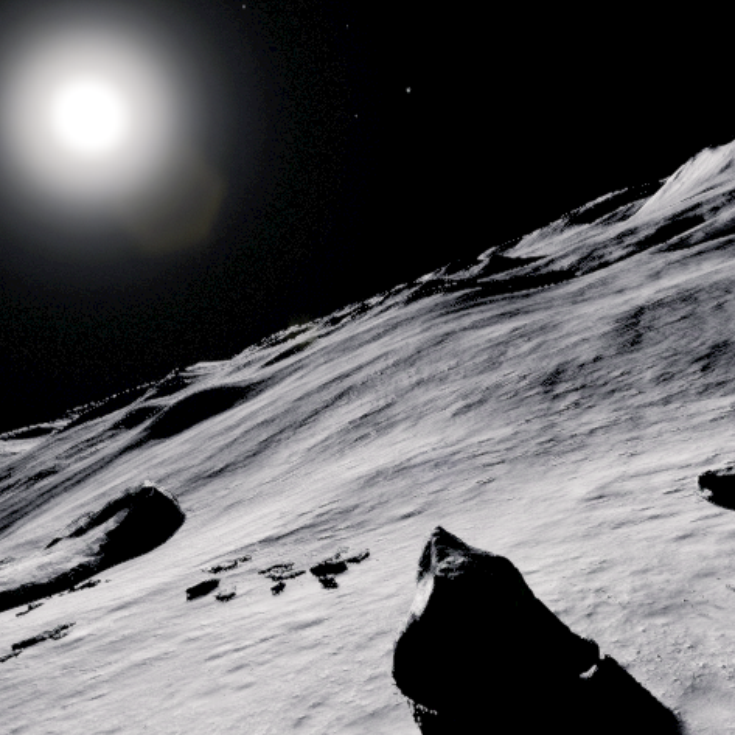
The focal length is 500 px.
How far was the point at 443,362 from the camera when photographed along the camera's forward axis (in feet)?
228

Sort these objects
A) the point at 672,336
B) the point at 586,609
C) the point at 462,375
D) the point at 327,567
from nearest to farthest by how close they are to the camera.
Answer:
1. the point at 586,609
2. the point at 327,567
3. the point at 672,336
4. the point at 462,375

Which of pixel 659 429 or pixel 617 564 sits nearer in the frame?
pixel 617 564

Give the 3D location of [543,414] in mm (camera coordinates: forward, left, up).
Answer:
(35173, -12328, -3420)

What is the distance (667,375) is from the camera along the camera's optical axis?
115ft

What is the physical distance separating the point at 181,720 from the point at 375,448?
111 feet

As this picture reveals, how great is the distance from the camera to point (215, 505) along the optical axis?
169ft

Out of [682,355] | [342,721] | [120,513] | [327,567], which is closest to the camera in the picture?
[342,721]

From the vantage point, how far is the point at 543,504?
62.3 feet

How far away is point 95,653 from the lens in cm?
1498

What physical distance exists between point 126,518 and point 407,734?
45.5 meters

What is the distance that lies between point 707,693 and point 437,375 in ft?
188

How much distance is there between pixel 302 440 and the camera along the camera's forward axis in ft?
208

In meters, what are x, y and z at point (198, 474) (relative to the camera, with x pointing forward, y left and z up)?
(70.68, 24.56, -15.72)

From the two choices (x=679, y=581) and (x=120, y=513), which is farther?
(x=120, y=513)

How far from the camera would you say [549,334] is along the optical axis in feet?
195

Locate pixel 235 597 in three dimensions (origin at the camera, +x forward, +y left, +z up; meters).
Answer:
(17.16, 4.70, -8.21)

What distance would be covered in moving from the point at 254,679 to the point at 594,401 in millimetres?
30388

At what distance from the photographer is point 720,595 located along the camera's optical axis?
9.45 metres

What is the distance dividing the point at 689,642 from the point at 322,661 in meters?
6.95

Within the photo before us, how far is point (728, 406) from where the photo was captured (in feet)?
87.8

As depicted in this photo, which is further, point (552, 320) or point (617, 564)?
point (552, 320)

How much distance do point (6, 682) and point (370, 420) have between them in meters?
43.8
